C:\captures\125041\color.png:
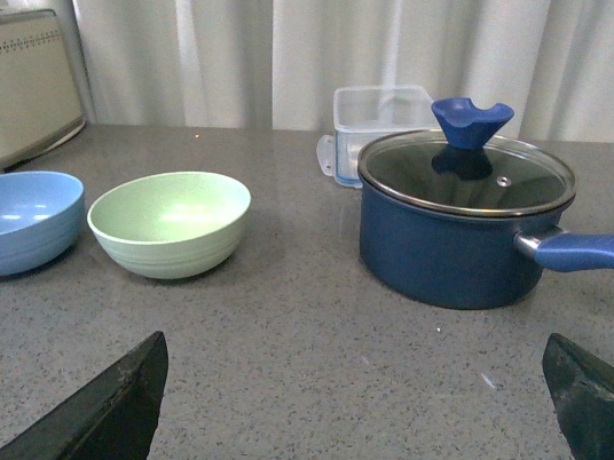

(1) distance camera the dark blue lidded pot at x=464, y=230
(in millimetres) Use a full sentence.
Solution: The dark blue lidded pot at x=464, y=230 has a depth from the camera of 309 mm.
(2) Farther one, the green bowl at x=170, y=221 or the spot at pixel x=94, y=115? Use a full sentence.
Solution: From the camera's viewpoint, the farther of the green bowl at x=170, y=221 and the spot at pixel x=94, y=115 is the spot at pixel x=94, y=115.
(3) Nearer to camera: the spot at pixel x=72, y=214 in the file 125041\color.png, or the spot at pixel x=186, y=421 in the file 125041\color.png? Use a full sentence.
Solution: Out of the spot at pixel x=72, y=214 in the file 125041\color.png and the spot at pixel x=186, y=421 in the file 125041\color.png, closest to the camera is the spot at pixel x=186, y=421 in the file 125041\color.png.
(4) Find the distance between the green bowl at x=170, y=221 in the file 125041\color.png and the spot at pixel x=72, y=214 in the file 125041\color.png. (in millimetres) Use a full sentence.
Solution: The straight-line distance between the green bowl at x=170, y=221 in the file 125041\color.png and the spot at pixel x=72, y=214 in the file 125041\color.png is 86 mm.
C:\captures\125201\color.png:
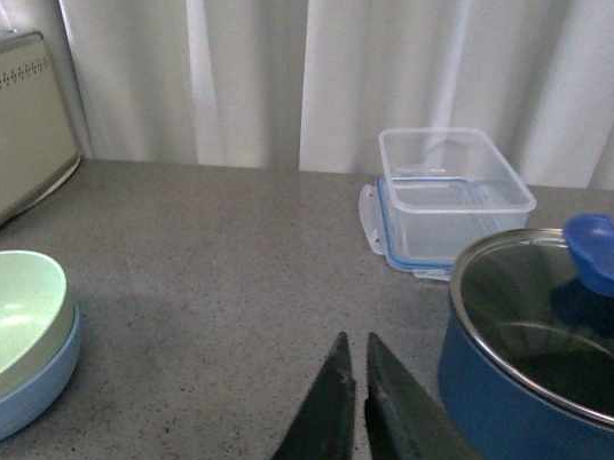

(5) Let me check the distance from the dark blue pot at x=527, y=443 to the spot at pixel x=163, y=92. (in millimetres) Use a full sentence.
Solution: Going straight from the dark blue pot at x=527, y=443 to the spot at pixel x=163, y=92 covers 592 mm.
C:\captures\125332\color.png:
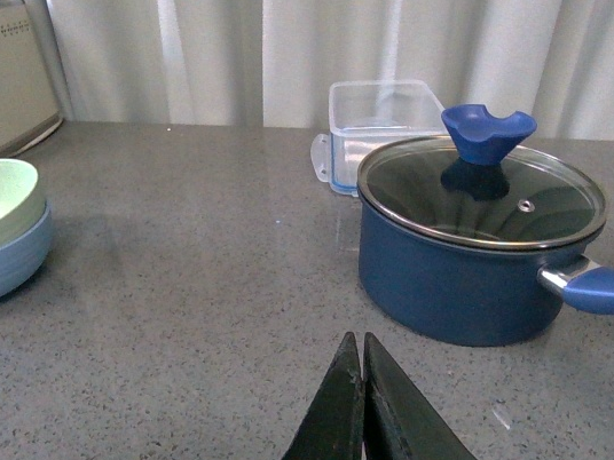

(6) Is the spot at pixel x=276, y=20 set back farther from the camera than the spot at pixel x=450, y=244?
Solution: Yep
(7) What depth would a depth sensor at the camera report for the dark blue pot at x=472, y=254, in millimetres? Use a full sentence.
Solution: Relative to the camera, the dark blue pot at x=472, y=254 sits at a depth of 262 mm.
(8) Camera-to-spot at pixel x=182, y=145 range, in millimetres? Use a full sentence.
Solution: In camera coordinates, the spot at pixel x=182, y=145 has a depth of 644 mm.
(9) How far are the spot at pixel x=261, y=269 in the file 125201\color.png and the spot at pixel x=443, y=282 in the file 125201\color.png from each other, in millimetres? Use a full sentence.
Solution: The direct distance between the spot at pixel x=261, y=269 in the file 125201\color.png and the spot at pixel x=443, y=282 in the file 125201\color.png works out to 176 mm.
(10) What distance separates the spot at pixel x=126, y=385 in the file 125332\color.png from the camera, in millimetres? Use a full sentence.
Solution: The spot at pixel x=126, y=385 in the file 125332\color.png lies at roughly 284 mm from the camera.
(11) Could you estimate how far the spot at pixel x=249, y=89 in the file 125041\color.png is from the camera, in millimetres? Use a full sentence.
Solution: From where the picture was taken, the spot at pixel x=249, y=89 in the file 125041\color.png is about 750 mm away.
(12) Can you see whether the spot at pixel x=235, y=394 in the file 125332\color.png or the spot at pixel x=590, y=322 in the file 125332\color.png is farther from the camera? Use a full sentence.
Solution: When the spot at pixel x=235, y=394 in the file 125332\color.png and the spot at pixel x=590, y=322 in the file 125332\color.png are compared by camera distance, the farther is the spot at pixel x=590, y=322 in the file 125332\color.png.
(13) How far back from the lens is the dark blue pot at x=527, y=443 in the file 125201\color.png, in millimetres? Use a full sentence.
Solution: Along the camera's viewing axis, the dark blue pot at x=527, y=443 in the file 125201\color.png is 239 mm out.
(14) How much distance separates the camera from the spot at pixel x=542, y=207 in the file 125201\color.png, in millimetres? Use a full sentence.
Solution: The camera sees the spot at pixel x=542, y=207 in the file 125201\color.png at a depth of 562 mm.
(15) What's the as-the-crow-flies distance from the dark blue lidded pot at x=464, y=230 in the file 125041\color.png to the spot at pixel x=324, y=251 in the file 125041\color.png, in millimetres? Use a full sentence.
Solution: A straight line from the dark blue lidded pot at x=464, y=230 in the file 125041\color.png to the spot at pixel x=324, y=251 in the file 125041\color.png would be 149 mm long.
